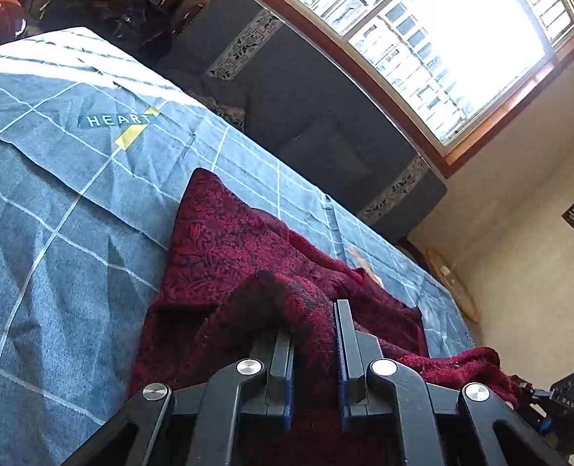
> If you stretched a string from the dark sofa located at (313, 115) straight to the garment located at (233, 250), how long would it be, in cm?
About 117cm, straight-line.
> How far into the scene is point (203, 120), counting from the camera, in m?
Looks like 0.52m.
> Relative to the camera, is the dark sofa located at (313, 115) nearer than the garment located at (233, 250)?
no
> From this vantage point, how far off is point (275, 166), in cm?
61cm, roughly.
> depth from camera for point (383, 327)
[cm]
It's roughly 43cm from the lens.
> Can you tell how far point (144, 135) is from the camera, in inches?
Roughly 15in from the viewpoint.
